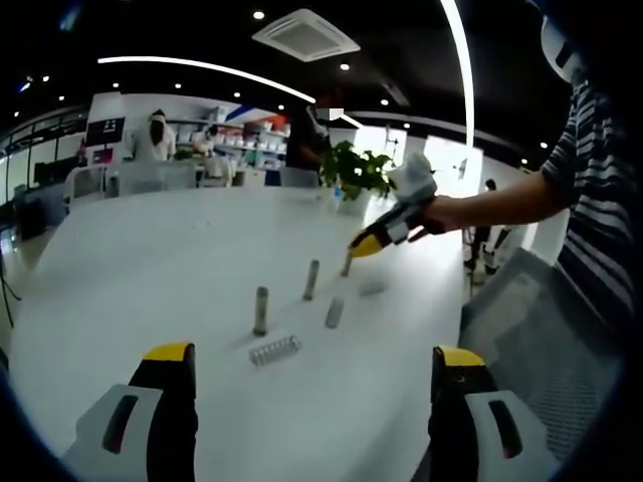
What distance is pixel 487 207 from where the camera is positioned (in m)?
0.264

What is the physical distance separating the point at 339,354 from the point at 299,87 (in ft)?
17.605

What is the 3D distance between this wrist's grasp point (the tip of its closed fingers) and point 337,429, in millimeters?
91

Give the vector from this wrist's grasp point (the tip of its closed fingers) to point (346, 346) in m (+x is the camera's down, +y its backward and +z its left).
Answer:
(0.053, -0.108, -0.028)

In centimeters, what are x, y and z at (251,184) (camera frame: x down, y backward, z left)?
(-99.3, -304.1, 102.0)

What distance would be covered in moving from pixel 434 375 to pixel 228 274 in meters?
0.309

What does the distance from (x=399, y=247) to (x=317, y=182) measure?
106.0 cm

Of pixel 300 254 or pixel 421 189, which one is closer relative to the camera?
pixel 421 189

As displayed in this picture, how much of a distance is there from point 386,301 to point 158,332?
1.066 ft

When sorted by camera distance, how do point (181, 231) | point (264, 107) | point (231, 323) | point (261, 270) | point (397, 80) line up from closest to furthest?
point (231, 323)
point (261, 270)
point (181, 231)
point (397, 80)
point (264, 107)

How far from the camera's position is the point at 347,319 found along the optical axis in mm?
271

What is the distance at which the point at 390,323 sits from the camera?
0.894 ft

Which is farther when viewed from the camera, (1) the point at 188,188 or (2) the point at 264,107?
(2) the point at 264,107

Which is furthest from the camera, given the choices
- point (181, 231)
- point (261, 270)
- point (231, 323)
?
point (181, 231)

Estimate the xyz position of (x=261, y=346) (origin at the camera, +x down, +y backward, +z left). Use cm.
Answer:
(10.2, -19.9, 5.9)

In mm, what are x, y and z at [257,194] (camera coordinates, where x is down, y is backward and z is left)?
(-278, -1024, 307)

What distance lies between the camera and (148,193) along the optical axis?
2.533ft

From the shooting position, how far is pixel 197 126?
365.4 cm

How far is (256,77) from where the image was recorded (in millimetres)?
3253

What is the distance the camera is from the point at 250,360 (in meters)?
0.181

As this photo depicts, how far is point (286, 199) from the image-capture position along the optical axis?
3.338 ft

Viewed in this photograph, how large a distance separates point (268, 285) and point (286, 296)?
36mm

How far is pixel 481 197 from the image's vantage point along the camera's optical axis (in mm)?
273

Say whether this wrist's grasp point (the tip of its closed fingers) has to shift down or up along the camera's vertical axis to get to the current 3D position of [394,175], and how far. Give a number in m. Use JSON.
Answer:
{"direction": "up", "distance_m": 0.178}

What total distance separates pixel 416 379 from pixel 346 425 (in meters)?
0.100

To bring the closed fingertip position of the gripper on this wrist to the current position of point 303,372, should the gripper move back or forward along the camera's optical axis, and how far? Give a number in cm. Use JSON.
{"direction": "forward", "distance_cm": 6.7}

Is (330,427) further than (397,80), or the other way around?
(397,80)
